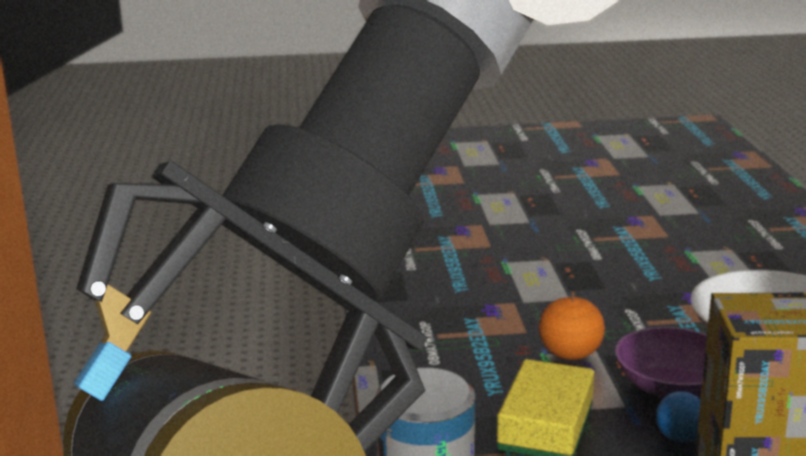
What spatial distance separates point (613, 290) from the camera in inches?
49.19

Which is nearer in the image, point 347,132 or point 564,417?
point 347,132

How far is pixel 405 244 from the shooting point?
1.342ft

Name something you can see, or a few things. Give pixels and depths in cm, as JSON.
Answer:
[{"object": "bottle", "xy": [201, 415], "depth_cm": 30.1}, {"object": "bowl", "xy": [663, 360], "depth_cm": 109.1}]

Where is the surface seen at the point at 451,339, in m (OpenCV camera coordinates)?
(0.049, 0.113, 1.153)

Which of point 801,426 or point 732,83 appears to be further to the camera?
point 732,83

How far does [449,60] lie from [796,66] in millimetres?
4709

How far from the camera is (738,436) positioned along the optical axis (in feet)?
2.632

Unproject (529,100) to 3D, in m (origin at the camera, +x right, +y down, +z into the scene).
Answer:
(0.490, -0.494, 4.416)

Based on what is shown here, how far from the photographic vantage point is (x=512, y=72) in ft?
15.712

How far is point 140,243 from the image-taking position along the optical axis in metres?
3.203

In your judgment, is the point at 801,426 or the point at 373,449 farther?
the point at 373,449

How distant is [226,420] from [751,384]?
563 millimetres

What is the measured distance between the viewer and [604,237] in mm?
1381

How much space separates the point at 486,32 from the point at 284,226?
0.104 m

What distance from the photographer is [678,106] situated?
4.301m

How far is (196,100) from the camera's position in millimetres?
4499

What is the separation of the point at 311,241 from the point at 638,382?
69.5cm
